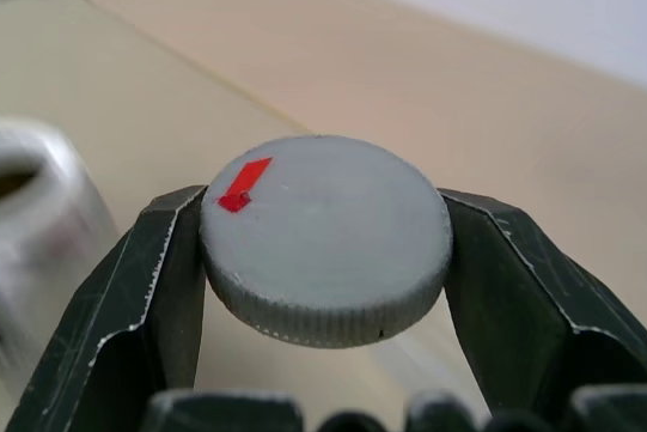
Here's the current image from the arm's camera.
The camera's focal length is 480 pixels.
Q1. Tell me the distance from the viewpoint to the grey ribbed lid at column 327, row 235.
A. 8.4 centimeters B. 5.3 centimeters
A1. A

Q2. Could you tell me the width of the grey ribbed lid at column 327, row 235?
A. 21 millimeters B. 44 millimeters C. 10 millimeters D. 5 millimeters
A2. B

